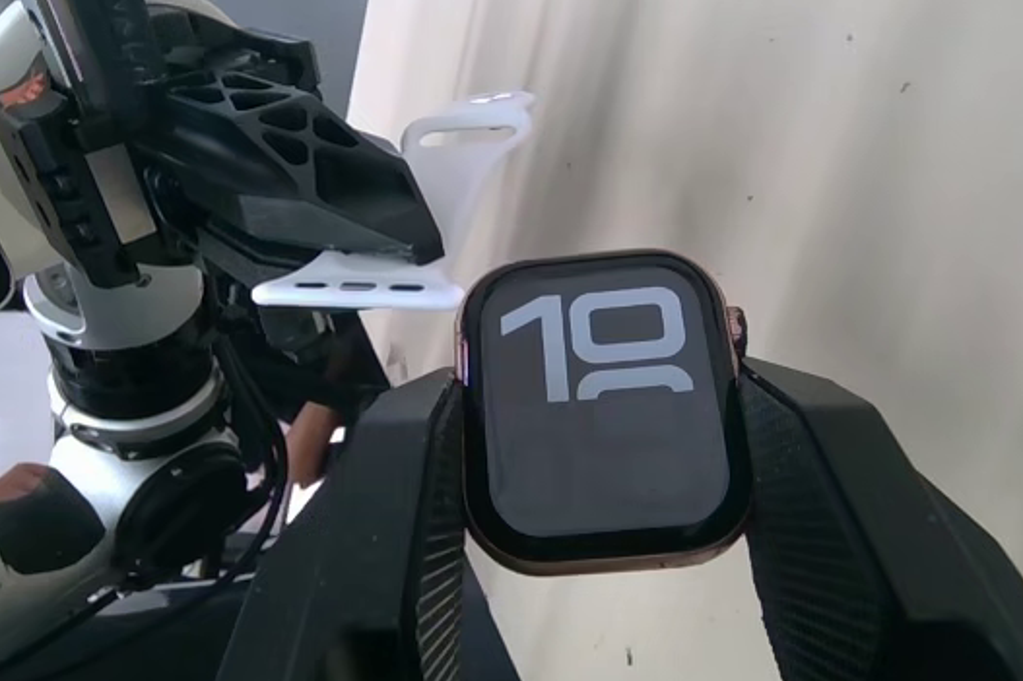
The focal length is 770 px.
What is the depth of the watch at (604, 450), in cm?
9.7
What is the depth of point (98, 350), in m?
0.287
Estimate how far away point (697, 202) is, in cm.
20.2
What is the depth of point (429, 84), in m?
0.460
